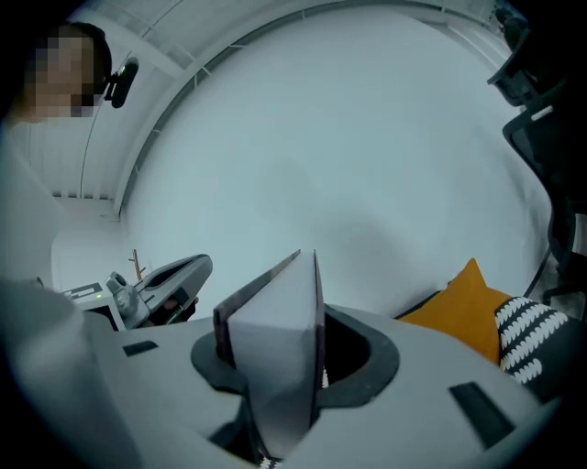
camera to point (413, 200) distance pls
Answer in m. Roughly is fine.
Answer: 0.38
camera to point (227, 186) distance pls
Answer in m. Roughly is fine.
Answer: 0.56
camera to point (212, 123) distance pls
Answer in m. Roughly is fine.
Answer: 0.59
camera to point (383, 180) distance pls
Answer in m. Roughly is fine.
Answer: 0.40
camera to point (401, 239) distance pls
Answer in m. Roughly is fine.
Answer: 0.39
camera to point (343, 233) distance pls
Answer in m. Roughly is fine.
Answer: 0.45
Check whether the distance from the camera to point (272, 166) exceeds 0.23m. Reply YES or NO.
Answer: YES
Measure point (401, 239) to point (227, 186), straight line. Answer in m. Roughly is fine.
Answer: 0.71
